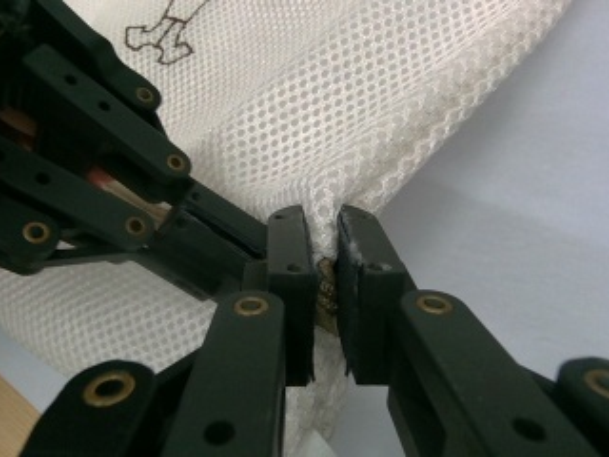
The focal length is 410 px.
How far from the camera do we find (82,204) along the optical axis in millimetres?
105

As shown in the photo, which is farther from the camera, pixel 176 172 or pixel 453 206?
pixel 453 206

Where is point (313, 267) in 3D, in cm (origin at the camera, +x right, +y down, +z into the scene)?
(0.2, 0.8, 8.1)

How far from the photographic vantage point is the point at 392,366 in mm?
79

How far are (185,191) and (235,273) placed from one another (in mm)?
34

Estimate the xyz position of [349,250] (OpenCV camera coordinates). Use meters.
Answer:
(0.010, 0.005, 0.089)

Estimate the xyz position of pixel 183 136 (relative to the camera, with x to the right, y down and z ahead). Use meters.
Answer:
(-0.059, -0.045, 0.199)

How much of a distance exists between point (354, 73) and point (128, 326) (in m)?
0.13

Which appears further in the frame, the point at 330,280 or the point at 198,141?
the point at 198,141

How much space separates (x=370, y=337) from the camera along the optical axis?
0.08 meters

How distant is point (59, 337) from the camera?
0.566ft

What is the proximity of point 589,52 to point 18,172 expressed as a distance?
204 mm

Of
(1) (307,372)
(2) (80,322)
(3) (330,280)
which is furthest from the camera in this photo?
(2) (80,322)

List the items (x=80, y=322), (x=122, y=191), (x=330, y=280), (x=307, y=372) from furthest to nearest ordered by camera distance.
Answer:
(x=80, y=322), (x=122, y=191), (x=330, y=280), (x=307, y=372)

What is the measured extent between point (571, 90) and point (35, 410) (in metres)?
0.29

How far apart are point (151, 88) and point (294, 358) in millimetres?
95

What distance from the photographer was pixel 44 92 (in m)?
0.11

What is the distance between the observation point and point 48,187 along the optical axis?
102 mm

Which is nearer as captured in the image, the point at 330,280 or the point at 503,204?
the point at 330,280

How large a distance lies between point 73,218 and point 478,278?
0.13m

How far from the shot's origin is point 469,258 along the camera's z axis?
0.15 m

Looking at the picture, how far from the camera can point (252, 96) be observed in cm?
16.3

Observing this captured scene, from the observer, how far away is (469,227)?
0.16 meters
